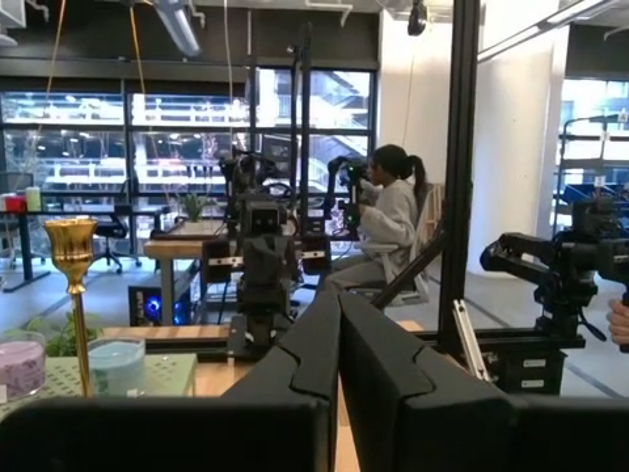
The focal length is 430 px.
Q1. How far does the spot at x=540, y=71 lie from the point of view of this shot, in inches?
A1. 165.1 in.

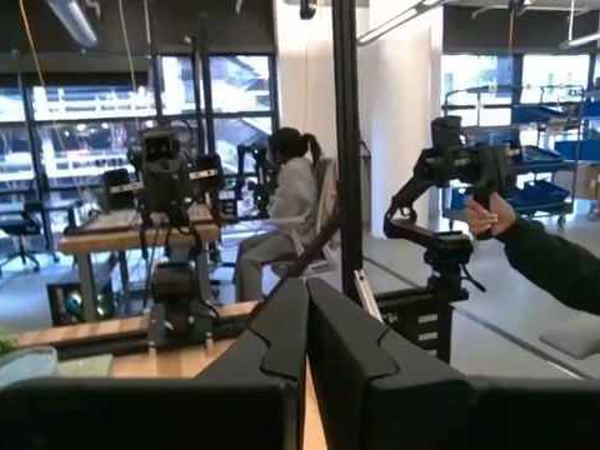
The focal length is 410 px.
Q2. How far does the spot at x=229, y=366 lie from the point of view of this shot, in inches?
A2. 2.4 in.

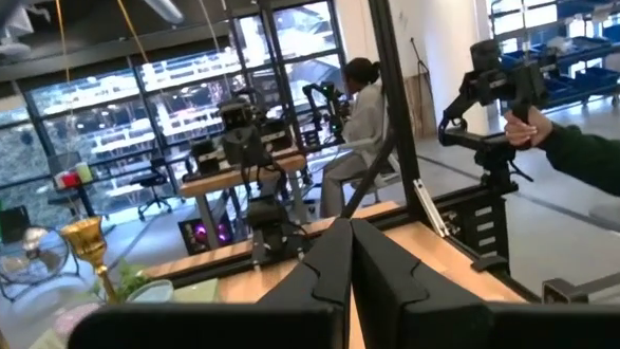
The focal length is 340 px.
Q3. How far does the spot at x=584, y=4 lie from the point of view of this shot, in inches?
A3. 174.7 in.

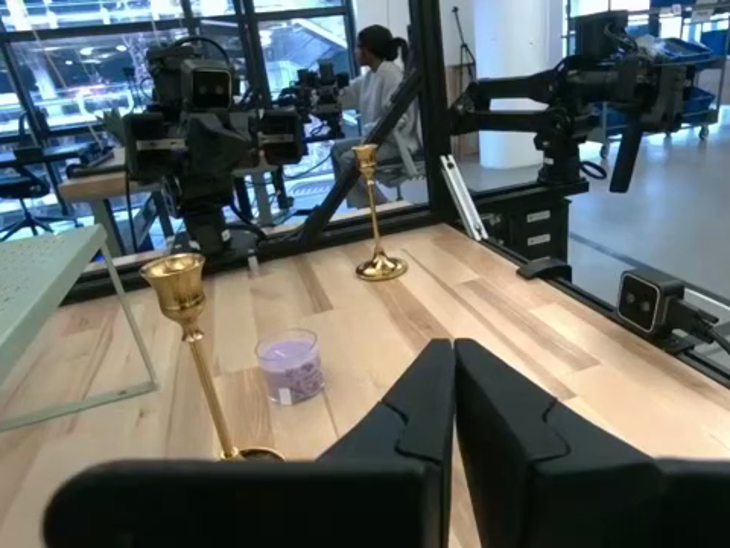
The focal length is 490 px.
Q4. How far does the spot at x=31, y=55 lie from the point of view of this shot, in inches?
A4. 144.6 in.

